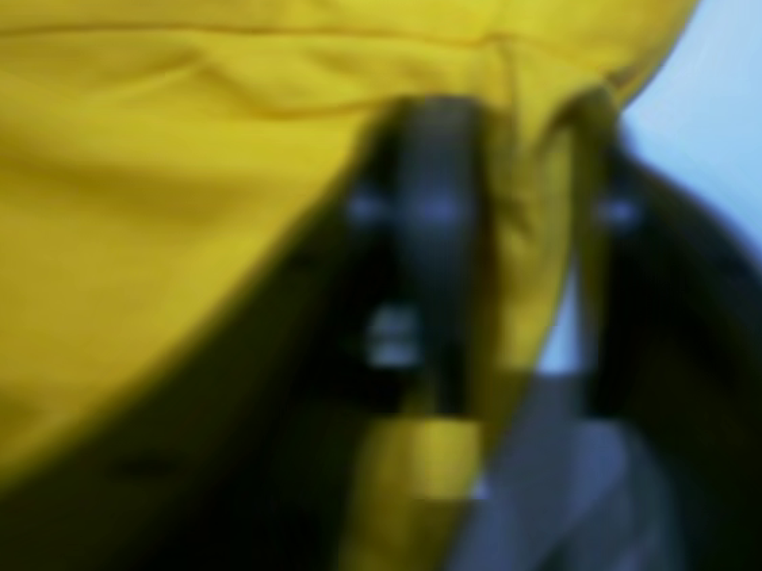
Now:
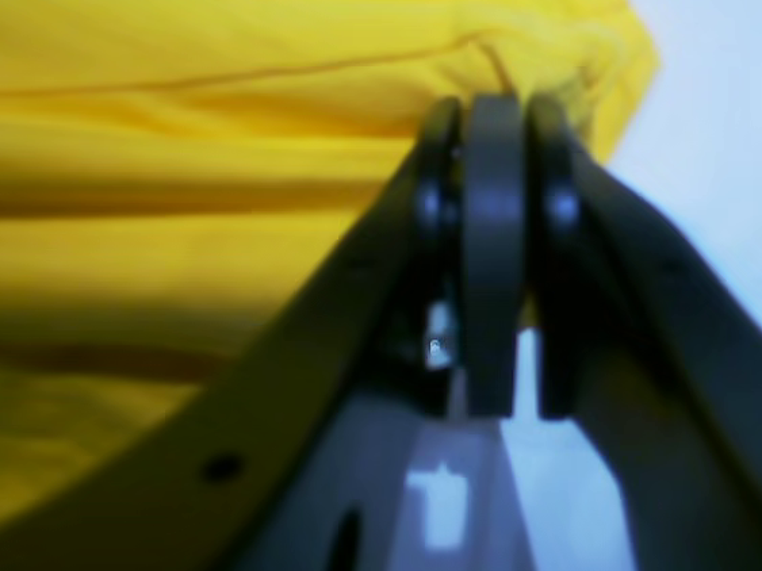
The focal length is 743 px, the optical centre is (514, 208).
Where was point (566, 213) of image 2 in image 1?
on the gripper
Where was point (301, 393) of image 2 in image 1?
on the gripper
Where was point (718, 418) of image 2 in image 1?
on the gripper
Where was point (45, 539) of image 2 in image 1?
on the gripper
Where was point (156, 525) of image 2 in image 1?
on the gripper
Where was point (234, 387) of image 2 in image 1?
on the gripper
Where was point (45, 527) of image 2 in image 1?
on the gripper
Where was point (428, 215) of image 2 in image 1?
on the gripper
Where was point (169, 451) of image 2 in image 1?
on the gripper
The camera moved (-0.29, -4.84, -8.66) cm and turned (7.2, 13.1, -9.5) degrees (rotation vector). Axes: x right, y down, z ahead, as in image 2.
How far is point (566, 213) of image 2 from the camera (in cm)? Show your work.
Same point in image 1: it moves with the camera, so can't triangulate
Depth by eye ~ 9.2 cm
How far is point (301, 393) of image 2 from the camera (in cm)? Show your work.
Same point in image 1: it moves with the camera, so can't triangulate
Depth by eye ~ 6.4 cm
